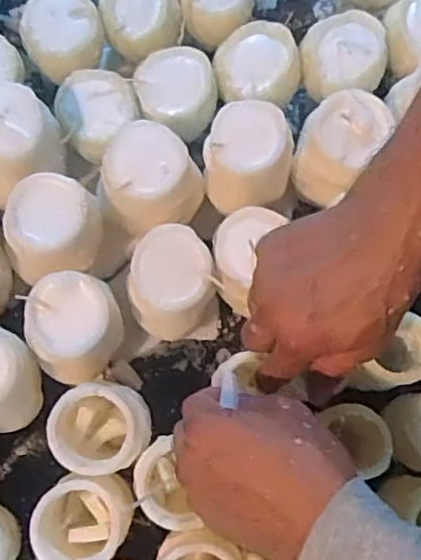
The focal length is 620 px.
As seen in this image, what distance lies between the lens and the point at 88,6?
0.520m

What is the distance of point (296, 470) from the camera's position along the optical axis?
0.318m

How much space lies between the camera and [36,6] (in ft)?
1.689

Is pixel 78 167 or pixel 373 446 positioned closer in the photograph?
pixel 373 446

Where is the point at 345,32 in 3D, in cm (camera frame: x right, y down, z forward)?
(11.0, -20.3, 51.7)

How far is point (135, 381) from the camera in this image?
0.519 meters

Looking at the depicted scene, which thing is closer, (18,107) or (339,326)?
(339,326)

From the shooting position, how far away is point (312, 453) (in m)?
0.322

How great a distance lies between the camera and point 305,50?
519 millimetres

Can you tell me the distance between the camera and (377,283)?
0.347 metres

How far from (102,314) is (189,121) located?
0.183 metres

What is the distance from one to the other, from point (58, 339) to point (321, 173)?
23.2cm

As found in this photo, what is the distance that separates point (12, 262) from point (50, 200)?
0.234ft

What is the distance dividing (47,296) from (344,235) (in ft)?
0.684

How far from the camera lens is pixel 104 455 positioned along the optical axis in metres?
0.441

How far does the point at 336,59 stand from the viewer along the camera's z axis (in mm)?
515

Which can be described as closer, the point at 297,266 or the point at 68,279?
the point at 297,266

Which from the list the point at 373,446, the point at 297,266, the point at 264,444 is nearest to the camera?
the point at 264,444

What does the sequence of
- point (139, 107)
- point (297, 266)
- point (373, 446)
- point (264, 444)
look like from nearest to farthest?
1. point (264, 444)
2. point (297, 266)
3. point (373, 446)
4. point (139, 107)

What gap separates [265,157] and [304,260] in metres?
0.129

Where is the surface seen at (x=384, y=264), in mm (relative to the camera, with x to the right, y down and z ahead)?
(94, -8, 345)

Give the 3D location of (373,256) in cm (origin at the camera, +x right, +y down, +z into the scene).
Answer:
(8.9, -1.3, 34.6)

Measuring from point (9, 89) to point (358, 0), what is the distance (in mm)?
311
